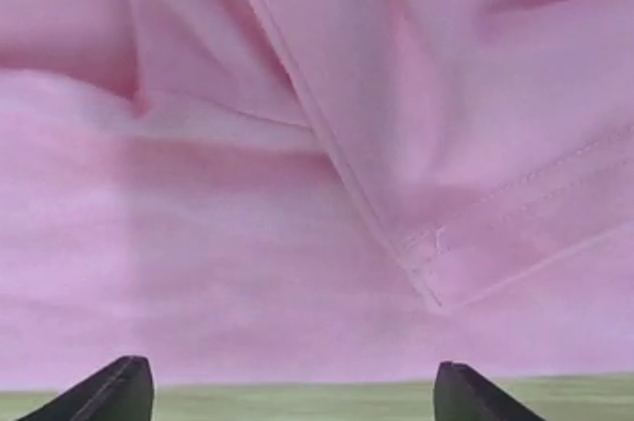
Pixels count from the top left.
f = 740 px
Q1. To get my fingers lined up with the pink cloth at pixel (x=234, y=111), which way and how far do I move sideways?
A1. left 14 mm

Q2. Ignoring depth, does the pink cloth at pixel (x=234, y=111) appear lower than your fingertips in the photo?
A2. no

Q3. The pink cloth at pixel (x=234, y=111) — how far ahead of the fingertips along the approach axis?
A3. 70 mm

